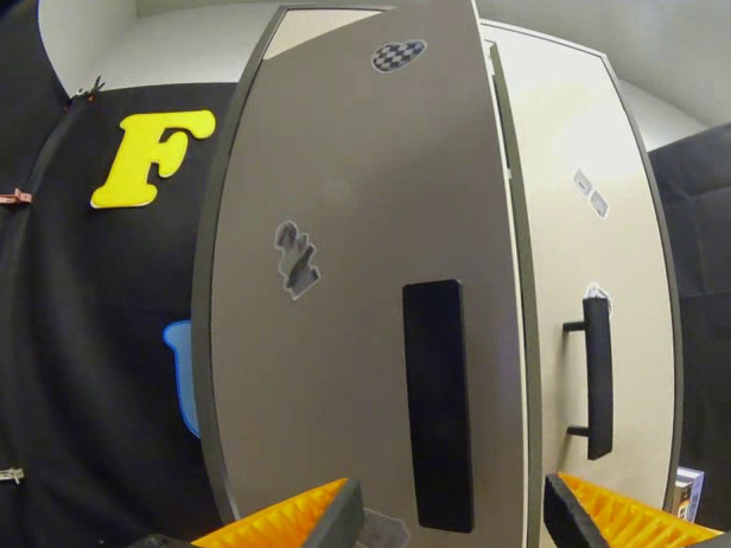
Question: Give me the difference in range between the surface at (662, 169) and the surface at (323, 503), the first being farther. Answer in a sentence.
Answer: From the viewpoint, the surface at (662, 169) is farther than the surface at (323, 503) by approximately 35.6 inches.

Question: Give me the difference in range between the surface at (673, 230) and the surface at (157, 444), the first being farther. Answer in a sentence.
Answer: From the viewpoint, the surface at (673, 230) is farther than the surface at (157, 444) by approximately 13.7 inches.

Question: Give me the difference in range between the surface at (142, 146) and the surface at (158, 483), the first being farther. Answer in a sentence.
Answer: From the viewpoint, the surface at (142, 146) is farther than the surface at (158, 483) by approximately 5.5 inches.

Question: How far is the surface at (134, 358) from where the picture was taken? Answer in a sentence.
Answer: Measured from the camera, the surface at (134, 358) is 26.9 inches away.

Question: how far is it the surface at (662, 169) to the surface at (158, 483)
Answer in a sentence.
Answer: Taking depth into account, the surface at (662, 169) and the surface at (158, 483) are 73.5 inches apart.

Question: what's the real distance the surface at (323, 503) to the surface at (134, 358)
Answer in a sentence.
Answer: The distance of the surface at (323, 503) from the surface at (134, 358) is about 29.3 inches.

